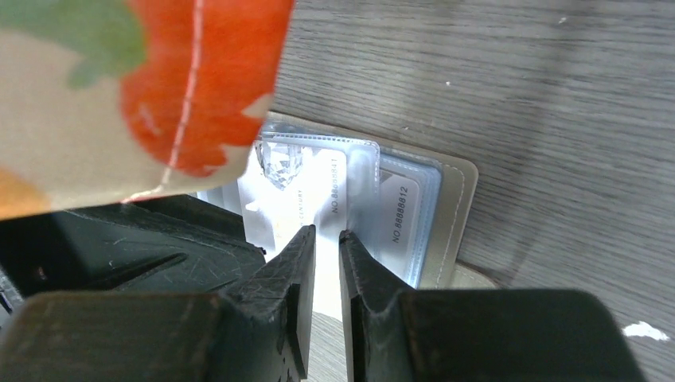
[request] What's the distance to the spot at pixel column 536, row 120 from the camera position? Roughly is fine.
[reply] 10 cm
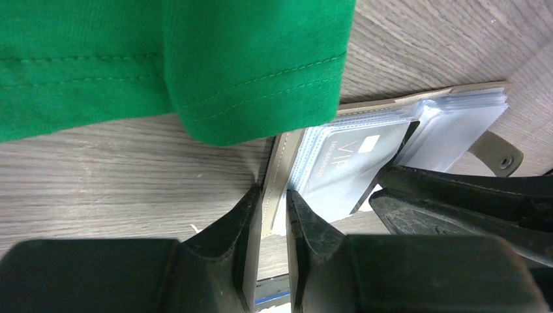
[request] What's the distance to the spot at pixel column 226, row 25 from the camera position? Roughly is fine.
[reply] 6 cm
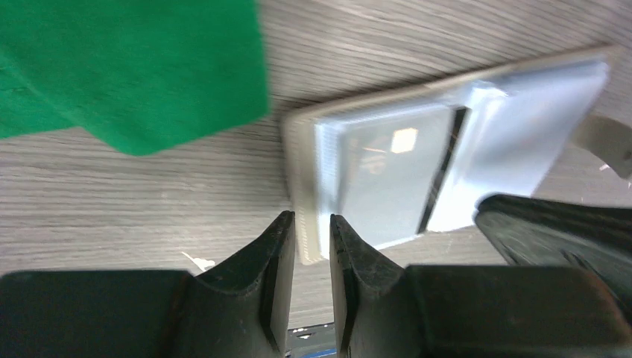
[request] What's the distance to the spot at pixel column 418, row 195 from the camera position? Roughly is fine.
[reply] 16 cm
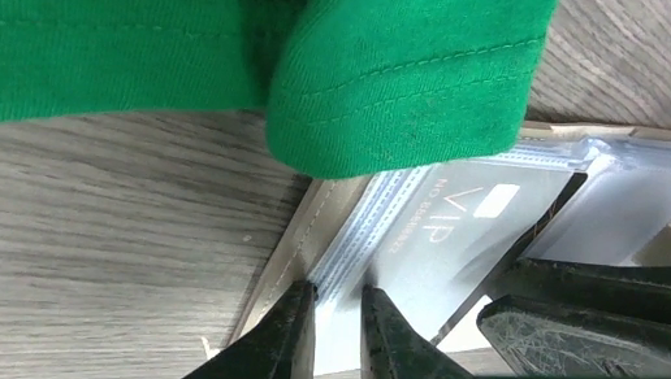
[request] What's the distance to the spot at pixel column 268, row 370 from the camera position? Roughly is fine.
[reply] 8 cm
